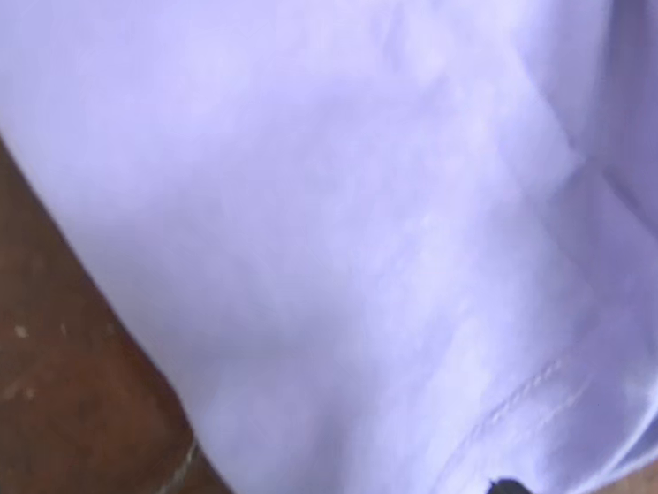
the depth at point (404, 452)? Depth: 13.7 centimetres.
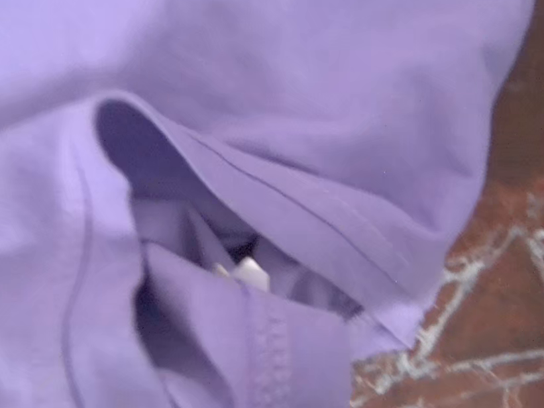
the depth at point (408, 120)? Depth: 12.8 centimetres.
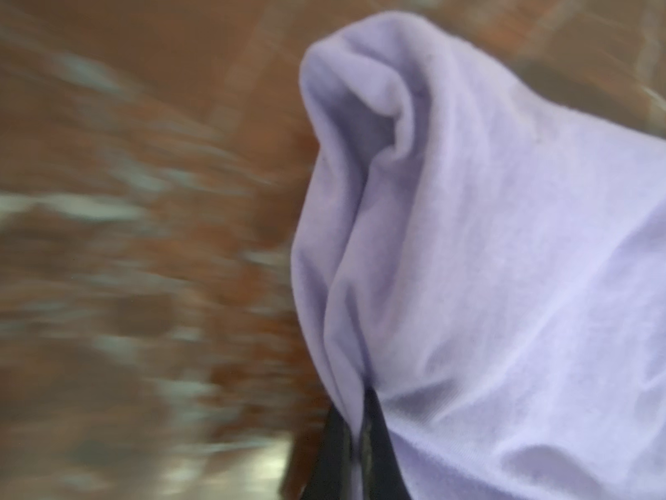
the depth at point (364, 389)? Depth: 8.4 centimetres.
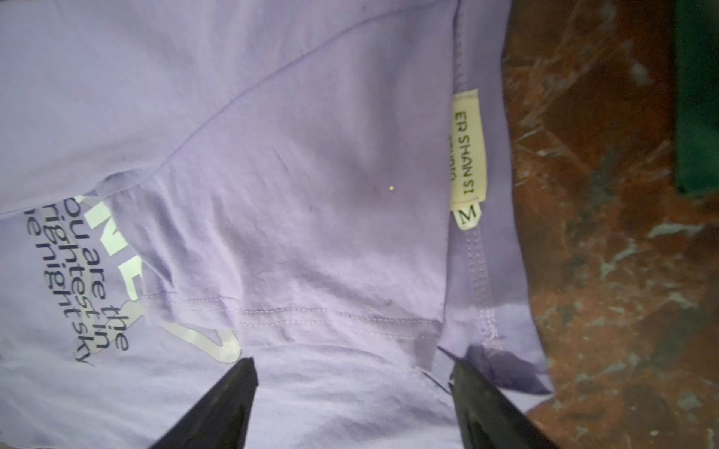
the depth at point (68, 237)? Depth: 16.7 centimetres.
